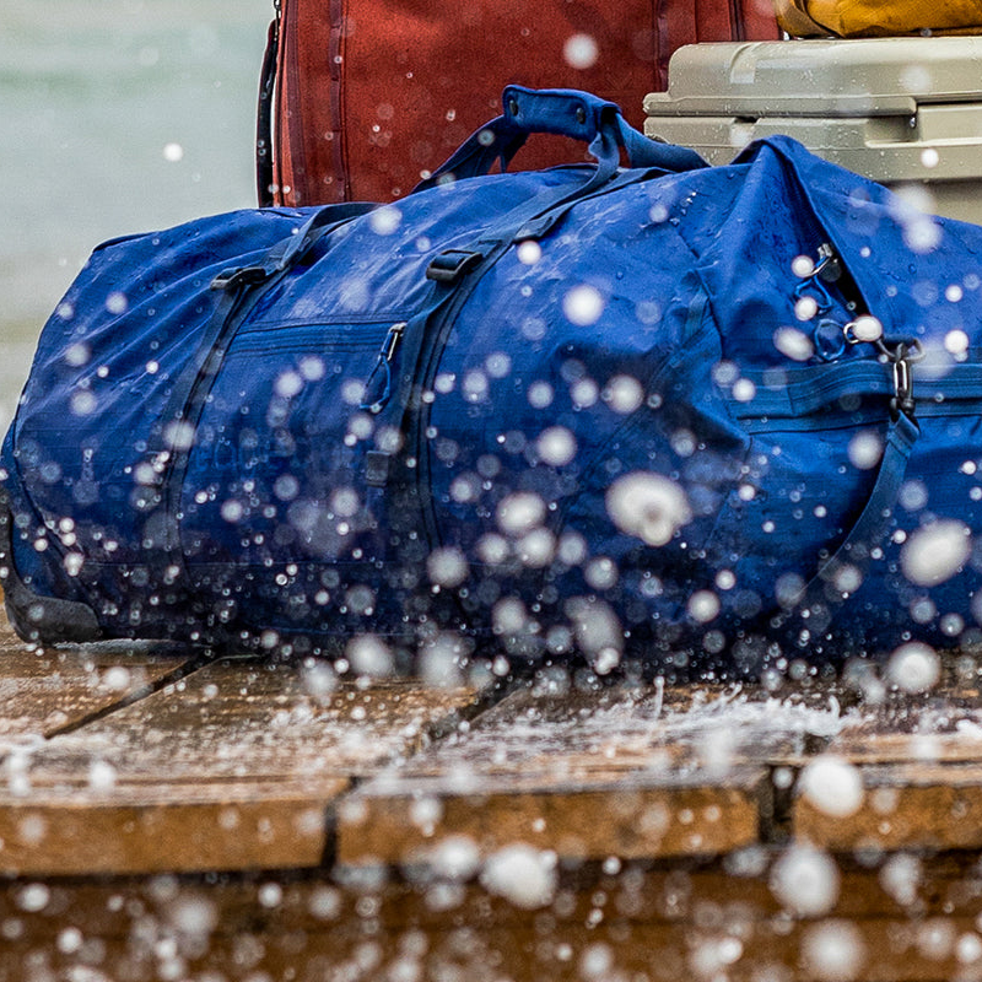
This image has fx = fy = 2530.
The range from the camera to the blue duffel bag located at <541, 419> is 1.57 metres.
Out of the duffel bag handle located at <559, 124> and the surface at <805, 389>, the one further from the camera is the duffel bag handle located at <559, 124>.
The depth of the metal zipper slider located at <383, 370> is 1.62 metres.
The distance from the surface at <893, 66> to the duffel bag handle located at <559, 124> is 0.25 metres.
